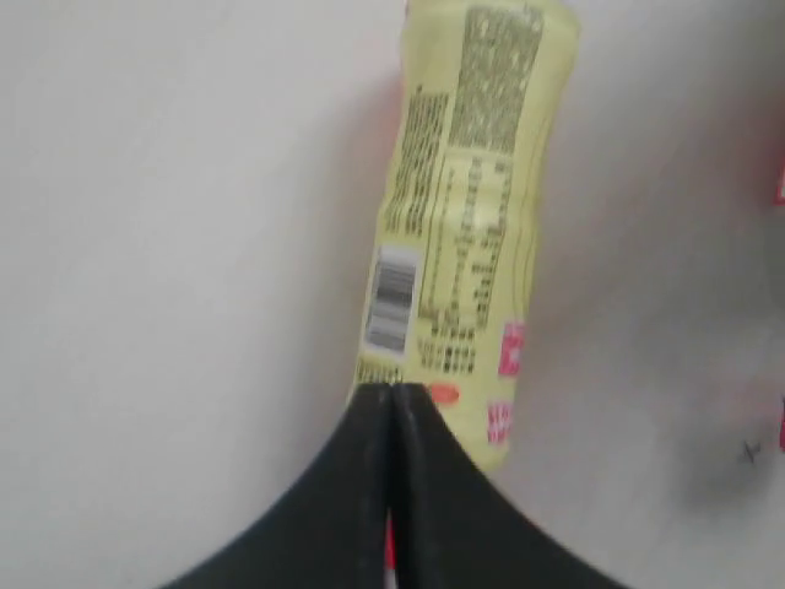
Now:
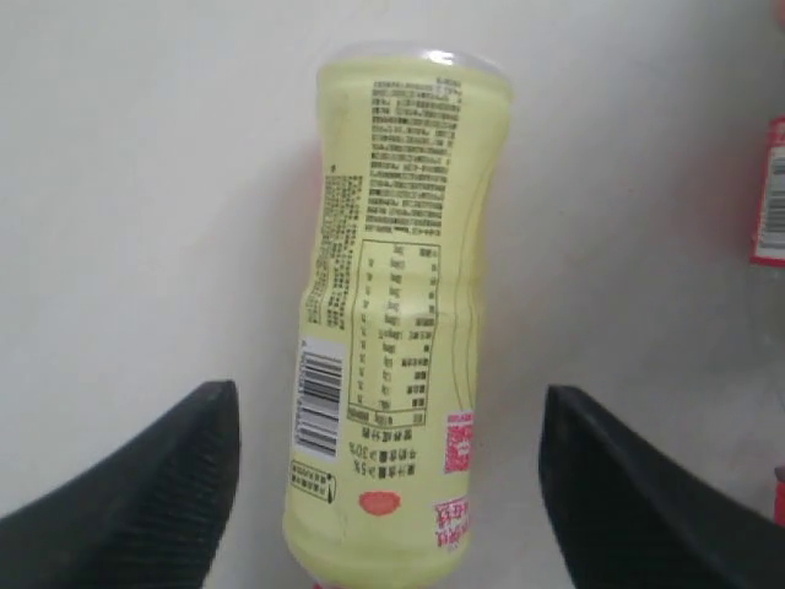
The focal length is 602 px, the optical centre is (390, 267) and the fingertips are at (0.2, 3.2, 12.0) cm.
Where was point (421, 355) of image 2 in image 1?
[488, 263]
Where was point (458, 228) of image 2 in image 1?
[528, 148]
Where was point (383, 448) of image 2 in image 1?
[449, 345]
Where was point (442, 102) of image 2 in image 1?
[526, 28]
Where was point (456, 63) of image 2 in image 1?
out of view
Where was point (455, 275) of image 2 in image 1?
[522, 192]
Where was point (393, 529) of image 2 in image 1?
[452, 418]
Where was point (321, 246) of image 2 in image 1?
[402, 160]
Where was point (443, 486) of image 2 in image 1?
[495, 387]
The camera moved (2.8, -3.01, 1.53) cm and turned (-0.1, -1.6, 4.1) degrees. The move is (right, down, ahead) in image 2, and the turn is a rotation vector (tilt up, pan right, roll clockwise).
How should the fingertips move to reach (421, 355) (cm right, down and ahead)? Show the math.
In image 1: (488, 263)
Lens distortion: small
Without the rotation = (488, 263) rotated by (0.1, 1.6, -4.1) degrees = (505, 254)
Disparity in y = 254 - 355 = -101 px
Pixels from centre = 254 - 267 = -13 px
Depth = (focal length · move down - pixels from centre · move ahead) / disparity = (602 · (-3.01) - (-13) · 1.53) / (-101) = (-1812.02 - (-19.89)) / (-101) = -1792.13 / (-101) = 17.7 cm
Right of the camera = (x - centre x) · depth / focal length = (421 - 390) · 17.7 / 602 = 0.9 cm
Down from the camera = (y - centre y) · depth / focal length = (355 - 267) · 17.7 / 602 = 2.6 cm
From the fingertips = (right, down, depth) - fingertips = (0.9, 2.6, 17.7) - (0.2, 3.2, 12.0) = (0.7, -0.6, 5.7) cm
Would the fingertips close on that exact spot? no
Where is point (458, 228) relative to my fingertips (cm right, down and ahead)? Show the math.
In image 1: (528, 148)
Lens distortion: small
Without the rotation = (528, 148) rotated by (0.1, 1.6, -4.1) degrees = (537, 136)
Disparity in y = 136 - 228 = -92 px
Pixels from centre = 136 - 267 = -131 px
Depth = (focal length · move down - pixels from centre · move ahead) / disparity = (602 · (-3.01) - (-131) · 1.53) / (-92) = (-1812.02 - (-200.43)) / (-92) = -1611.59 / (-92) = 17.5 cm
Right of the camera = (x - centre x) · depth / focal length = (458 - 390) · 17.5 / 602 = 2.0 cm
Down from the camera = (y - centre y) · depth / focal length = (228 - 267) · 17.5 / 602 = -1.1 cm
From the fingertips = (right, down, depth) - fingertips = (2.0, -1.1, 17.5) - (0.2, 3.2, 12.0) = (1.8, -4.3, 5.5) cm
Would the fingertips close on that exact spot? no
